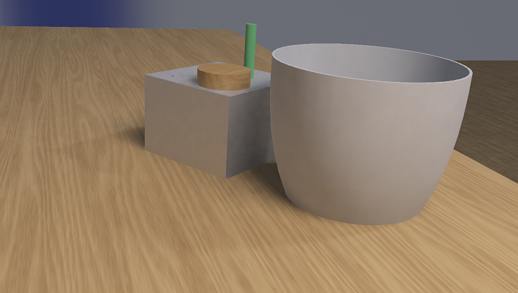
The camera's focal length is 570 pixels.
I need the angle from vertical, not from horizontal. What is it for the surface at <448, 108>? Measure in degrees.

~2°

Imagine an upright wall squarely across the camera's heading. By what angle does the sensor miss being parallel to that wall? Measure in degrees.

~19°

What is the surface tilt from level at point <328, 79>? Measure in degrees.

~90°

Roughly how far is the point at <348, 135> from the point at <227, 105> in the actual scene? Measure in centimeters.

~12.8 cm

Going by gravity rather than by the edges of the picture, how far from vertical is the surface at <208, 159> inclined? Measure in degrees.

~0°

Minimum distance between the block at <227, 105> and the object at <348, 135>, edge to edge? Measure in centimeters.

~2.1 cm

